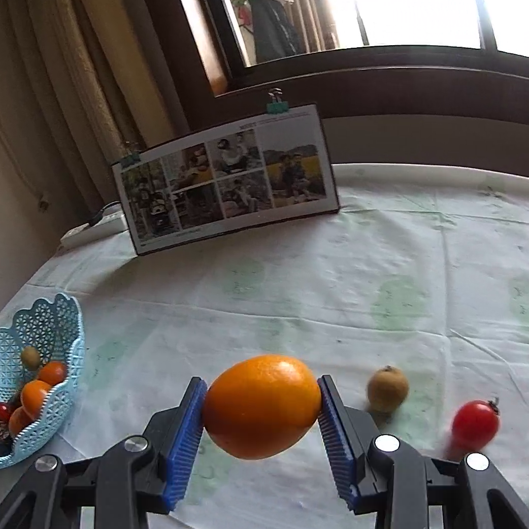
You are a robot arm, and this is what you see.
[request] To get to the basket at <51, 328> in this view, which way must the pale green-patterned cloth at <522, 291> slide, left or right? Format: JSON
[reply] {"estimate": "left"}
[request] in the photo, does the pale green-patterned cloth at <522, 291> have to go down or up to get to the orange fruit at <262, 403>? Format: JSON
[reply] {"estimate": "down"}
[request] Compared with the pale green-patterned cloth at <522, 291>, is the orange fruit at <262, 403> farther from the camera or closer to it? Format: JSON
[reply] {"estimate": "closer"}
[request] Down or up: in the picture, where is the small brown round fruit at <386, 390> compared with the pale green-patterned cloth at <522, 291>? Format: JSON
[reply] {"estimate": "down"}
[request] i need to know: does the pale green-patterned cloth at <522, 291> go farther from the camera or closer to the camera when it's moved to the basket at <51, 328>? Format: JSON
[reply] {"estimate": "farther"}
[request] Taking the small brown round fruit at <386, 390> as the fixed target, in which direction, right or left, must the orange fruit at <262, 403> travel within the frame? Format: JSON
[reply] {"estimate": "right"}
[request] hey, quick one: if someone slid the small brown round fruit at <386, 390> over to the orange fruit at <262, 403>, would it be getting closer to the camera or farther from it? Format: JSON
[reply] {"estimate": "closer"}
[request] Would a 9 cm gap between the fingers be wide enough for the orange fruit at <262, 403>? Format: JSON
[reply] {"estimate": true}
